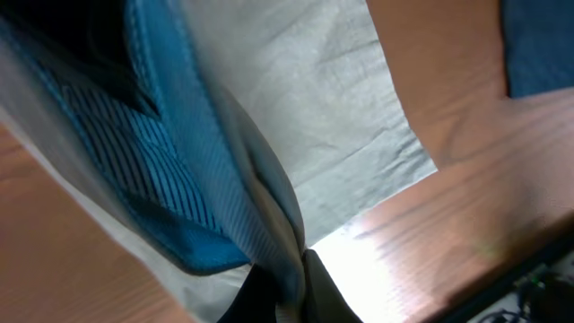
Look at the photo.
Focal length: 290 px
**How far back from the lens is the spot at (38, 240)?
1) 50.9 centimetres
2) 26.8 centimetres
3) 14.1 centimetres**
2)

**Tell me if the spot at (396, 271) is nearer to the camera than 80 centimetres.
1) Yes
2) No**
1)

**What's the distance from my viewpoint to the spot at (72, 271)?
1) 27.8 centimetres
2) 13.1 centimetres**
1)

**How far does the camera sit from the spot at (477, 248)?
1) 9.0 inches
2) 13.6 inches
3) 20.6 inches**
2)

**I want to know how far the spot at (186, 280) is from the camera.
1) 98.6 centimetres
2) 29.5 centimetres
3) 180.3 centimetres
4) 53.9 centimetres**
2)

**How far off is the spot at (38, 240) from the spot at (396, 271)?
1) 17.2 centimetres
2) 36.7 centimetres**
2)

